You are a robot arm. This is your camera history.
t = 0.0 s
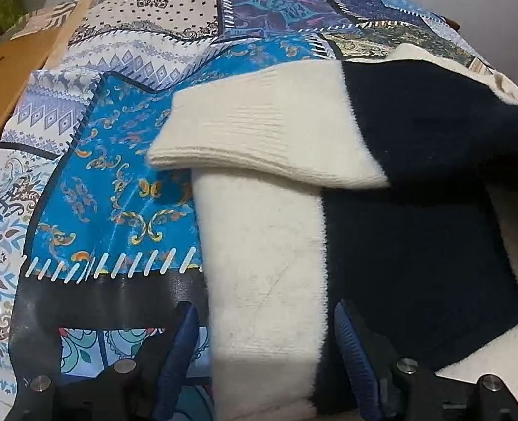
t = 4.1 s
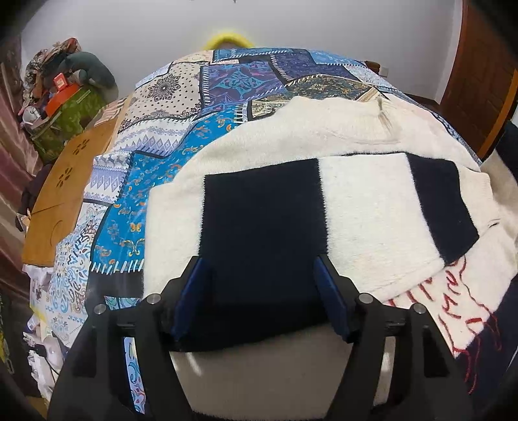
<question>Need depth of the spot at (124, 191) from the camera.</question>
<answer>Approximately 0.300 m</answer>
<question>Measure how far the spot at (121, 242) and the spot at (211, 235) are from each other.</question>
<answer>Approximately 0.131 m</answer>
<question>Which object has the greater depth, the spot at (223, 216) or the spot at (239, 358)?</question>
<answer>The spot at (223, 216)</answer>
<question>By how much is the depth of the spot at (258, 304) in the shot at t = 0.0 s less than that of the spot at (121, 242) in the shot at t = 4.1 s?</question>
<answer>0.075 m</answer>
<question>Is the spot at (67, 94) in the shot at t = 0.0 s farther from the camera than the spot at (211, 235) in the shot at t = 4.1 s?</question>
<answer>Yes</answer>
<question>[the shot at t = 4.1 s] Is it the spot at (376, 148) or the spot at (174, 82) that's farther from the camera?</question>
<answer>The spot at (174, 82)</answer>
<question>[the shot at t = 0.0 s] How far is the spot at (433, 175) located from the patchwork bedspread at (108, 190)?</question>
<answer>Approximately 0.190 m</answer>
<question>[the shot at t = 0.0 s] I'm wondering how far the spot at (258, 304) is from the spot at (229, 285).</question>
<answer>Approximately 0.014 m</answer>
